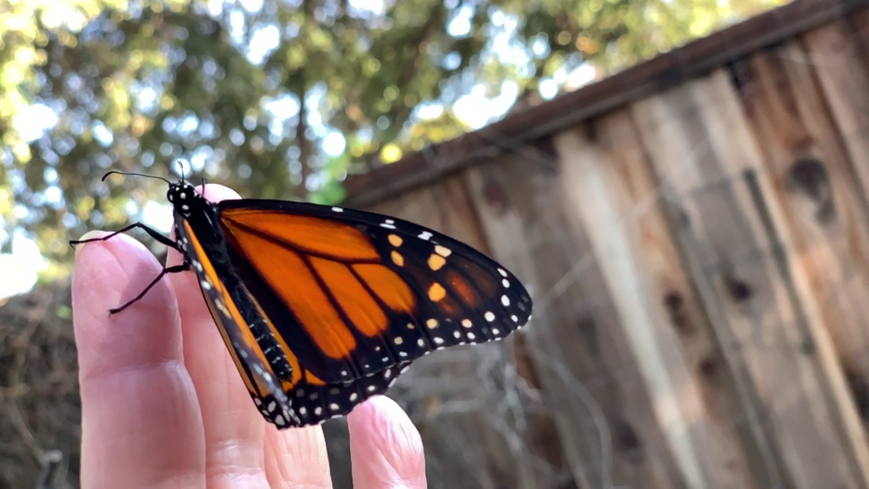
**Question:** What distance is the point at (834, 340) from the camera at?
**Answer:** 16.5 cm

**Question:** distance camera the monarch butterfly
**Answer:** 12.2 cm

**Question:** I want to know how far the point at (463, 170) is from the camera.
**Answer:** 17.7 cm

**Question:** In this picture, how far from the camera is the point at (539, 122)?
**Answer:** 17.2 cm

**Question:** Based on this photo, what's the distance between the monarch butterfly near (331, 297) and the point at (463, 170)?
**Answer:** 6.4 cm

**Question:** Give an estimate of the distance between the point at (834, 340) and the point at (826, 64).
**Answer:** 5.7 cm

**Question:** How far into the scene is the point at (826, 64), counting from the camera?
**Answer:** 16.4 cm

